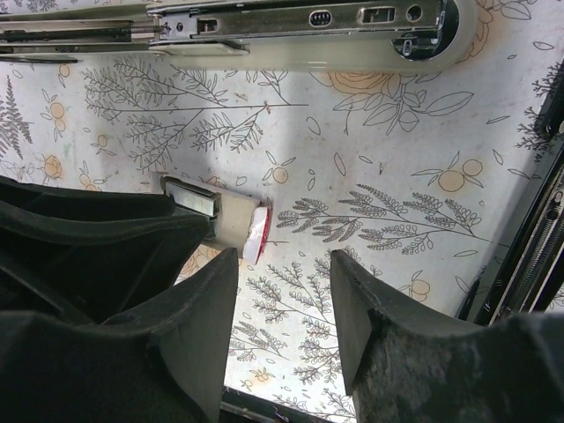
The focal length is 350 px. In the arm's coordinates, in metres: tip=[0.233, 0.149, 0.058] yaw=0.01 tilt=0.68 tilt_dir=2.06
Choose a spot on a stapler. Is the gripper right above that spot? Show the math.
Stapler: at (381, 35)
Where the gripper would land: (318, 223)
Gap right in the image ≈ 0.032 m
Gap up in the image ≈ 0.091 m
Image right, in the arm's axes = (cos(yaw), sin(yaw)) = (cos(0.01), sin(0.01)) = (1.000, 0.010)
Image up, in the arm's axes = (-sin(yaw), cos(yaw)) = (-0.010, 1.000)
Move = gap right × image right + gap up × image up = 0.032 × (1.000, 0.010) + 0.091 × (-0.010, 1.000) = (0.031, 0.091) m
Goal = tip + move = (0.233, 0.149) + (0.031, 0.091) = (0.264, 0.240) m
Length of the move = √(0.031² + 0.091²) = 0.096 m
Lined up (within 0.02 m)? 0.096 ≥ 0.02, so no
